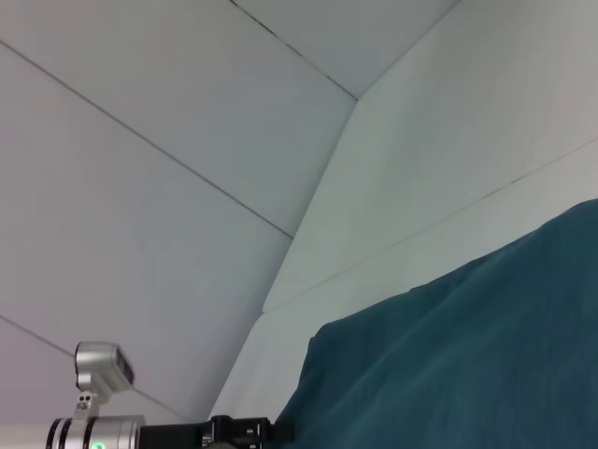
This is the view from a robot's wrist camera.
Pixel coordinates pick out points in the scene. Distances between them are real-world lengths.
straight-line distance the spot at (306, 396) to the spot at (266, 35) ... 0.886m
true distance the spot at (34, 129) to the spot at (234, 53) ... 0.436m
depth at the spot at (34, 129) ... 0.990m
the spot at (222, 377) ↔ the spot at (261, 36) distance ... 0.723m
